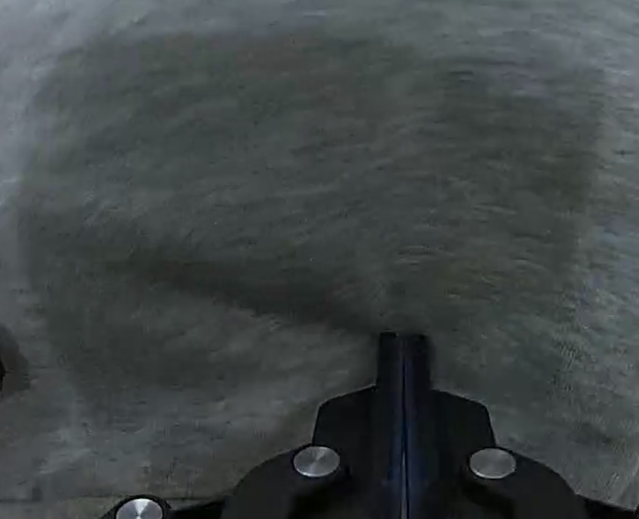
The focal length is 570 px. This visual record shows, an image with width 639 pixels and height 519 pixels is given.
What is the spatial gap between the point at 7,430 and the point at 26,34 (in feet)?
0.26

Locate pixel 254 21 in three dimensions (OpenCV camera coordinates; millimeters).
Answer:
(-11, -36, 80)

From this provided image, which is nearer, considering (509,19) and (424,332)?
(509,19)

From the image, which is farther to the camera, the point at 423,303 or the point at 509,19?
the point at 423,303

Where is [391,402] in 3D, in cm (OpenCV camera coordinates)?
(1.1, 2.3, 9.0)

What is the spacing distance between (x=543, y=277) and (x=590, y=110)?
1.21 inches

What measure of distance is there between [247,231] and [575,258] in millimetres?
57

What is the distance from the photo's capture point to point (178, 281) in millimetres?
96

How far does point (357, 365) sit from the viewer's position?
10.5cm

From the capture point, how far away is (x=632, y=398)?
97mm

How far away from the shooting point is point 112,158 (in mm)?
86

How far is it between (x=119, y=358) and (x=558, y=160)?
8.6cm

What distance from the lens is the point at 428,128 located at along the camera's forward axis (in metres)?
0.09

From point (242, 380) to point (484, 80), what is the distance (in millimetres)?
68

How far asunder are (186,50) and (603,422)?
0.10m

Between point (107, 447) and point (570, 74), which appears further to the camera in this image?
point (107, 447)

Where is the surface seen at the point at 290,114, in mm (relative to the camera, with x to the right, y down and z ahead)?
(-5, -22, 86)

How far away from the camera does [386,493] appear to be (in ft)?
0.24

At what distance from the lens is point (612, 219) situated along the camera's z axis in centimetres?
8.8

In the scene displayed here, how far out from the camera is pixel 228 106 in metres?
0.09

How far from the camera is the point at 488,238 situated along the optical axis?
3.69 inches
